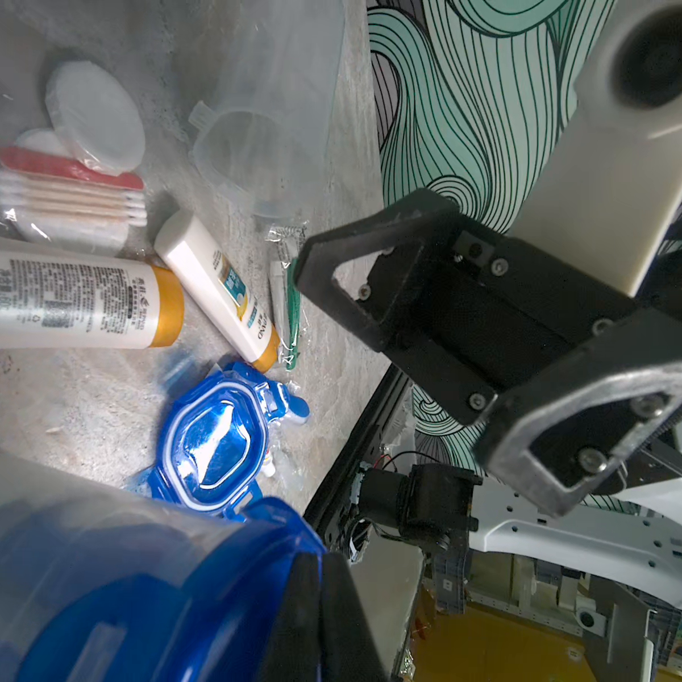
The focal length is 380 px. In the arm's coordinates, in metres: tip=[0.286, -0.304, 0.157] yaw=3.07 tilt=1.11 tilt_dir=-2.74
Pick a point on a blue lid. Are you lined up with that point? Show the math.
Blue lid: at (215, 439)
Where the gripper would land if it went straight down: (21, 465)
Gap right in the image ~ 0.114 m
Gap up in the image ~ -0.016 m (measured in the arm's xy plane; from this camera angle, the point appears above the landing spot)
Image right, in the arm's axes = (cos(yaw), sin(yaw)) = (cos(3.07), sin(3.07)) = (-0.997, 0.072)
Image up, in the arm's axes = (-sin(yaw), cos(yaw)) = (-0.072, -0.997)
Move = gap right * image right + gap up * image up = 0.114 * (-0.997, 0.072) + (-0.016) * (-0.072, -0.997) = (-0.113, 0.024) m
Goal = tip + move = (0.286, -0.304) + (-0.113, 0.024) = (0.173, -0.280) m
Length of the move = sqrt((-0.113)**2 + 0.024**2) = 0.116 m
Lined up (within 0.02 m)? 0.116 >= 0.02, so no
